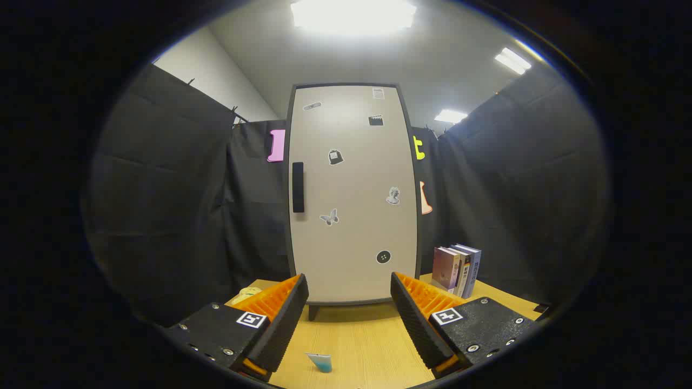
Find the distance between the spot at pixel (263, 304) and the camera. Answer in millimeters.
Depth: 87 mm.

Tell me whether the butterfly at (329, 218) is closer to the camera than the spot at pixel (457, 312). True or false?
false

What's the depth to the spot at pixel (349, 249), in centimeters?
Its depth is about 45.3 cm.

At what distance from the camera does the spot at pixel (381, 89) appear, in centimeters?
Around 47.9 cm.

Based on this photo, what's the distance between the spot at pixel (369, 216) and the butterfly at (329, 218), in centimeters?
Roughly 10.4 cm in a straight line.

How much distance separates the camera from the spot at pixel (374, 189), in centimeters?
Approximately 46.1 cm.

